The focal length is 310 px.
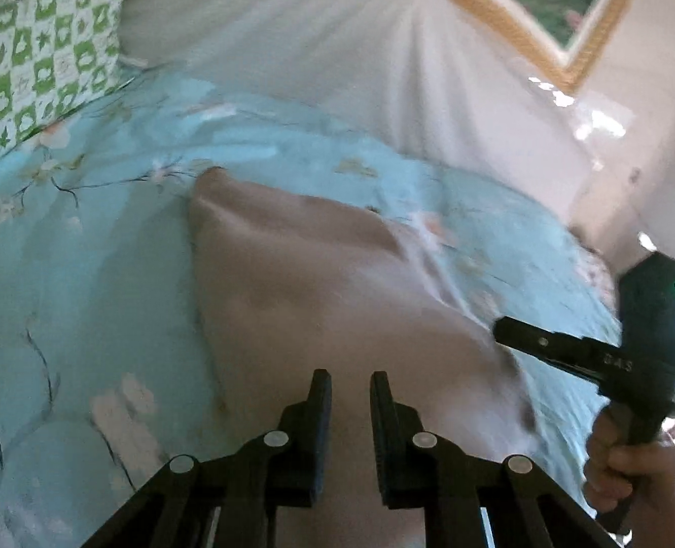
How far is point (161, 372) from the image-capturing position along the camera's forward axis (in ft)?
0.54

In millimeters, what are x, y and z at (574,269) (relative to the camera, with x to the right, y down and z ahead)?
(692, -29, 730)

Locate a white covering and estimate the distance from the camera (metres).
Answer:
(331, 61), 0.465 metres

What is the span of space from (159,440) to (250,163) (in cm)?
32.2

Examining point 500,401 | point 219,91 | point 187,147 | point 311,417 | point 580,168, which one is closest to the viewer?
point 311,417

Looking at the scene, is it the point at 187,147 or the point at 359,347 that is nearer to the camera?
the point at 359,347

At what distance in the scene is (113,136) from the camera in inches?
11.14

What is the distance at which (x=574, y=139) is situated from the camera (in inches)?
29.17

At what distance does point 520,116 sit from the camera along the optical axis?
2.054 ft

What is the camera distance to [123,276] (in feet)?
0.64

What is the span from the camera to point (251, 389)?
15.1cm

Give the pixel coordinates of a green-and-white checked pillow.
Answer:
(37, 61)

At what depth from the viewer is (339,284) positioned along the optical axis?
0.21 meters

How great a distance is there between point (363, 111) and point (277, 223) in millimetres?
418

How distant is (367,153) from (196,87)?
31.5 cm

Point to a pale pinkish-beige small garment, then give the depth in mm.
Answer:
(316, 288), 199 mm

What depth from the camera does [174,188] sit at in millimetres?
281

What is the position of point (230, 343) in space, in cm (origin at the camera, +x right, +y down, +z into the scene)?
(-6.1, 3.8, 16.7)

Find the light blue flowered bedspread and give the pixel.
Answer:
[77,263]

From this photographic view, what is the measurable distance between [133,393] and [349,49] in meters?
0.58

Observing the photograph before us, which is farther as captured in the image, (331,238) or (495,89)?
(495,89)
